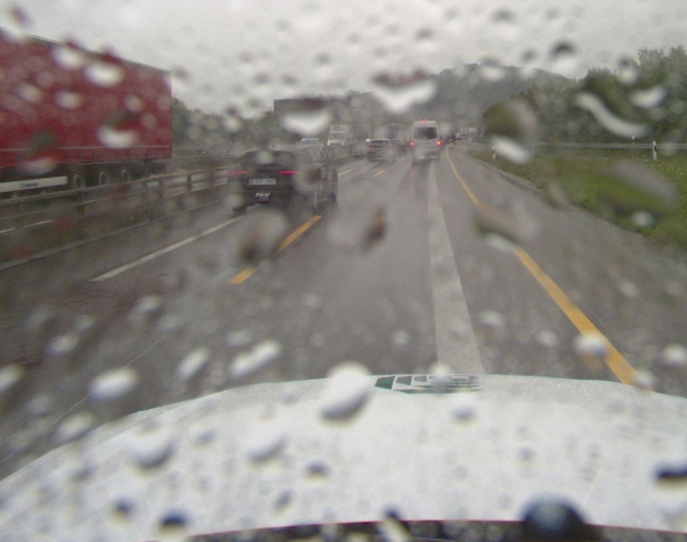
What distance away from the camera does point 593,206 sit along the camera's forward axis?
12707 millimetres

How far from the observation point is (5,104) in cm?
1434

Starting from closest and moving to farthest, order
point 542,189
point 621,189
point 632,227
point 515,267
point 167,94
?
1. point 515,267
2. point 632,227
3. point 621,189
4. point 542,189
5. point 167,94

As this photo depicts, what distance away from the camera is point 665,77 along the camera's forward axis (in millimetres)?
44978

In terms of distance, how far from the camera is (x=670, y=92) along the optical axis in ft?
149

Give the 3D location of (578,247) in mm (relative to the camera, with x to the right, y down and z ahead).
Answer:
(3244, -305, 8488)

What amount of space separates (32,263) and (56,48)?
9.11 m

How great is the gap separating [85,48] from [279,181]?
8474 mm

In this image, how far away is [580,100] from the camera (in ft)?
209

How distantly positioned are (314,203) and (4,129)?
7.09m

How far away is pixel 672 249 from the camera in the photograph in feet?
27.5

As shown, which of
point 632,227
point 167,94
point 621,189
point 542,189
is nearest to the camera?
point 632,227

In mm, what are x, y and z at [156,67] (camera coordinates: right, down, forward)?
(-6135, -6738, 21293)

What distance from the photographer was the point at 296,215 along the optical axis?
12.7 m

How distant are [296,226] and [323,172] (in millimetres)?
1144

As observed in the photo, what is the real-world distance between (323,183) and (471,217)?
116 inches

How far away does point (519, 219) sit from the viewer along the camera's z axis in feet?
37.8

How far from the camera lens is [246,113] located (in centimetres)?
1227

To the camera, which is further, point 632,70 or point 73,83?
point 632,70

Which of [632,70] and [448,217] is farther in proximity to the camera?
[632,70]

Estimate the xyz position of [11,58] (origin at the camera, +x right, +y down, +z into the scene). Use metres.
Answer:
(-7.25, -4.70, 14.43)

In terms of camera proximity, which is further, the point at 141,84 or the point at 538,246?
the point at 141,84

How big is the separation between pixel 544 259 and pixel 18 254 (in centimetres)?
664
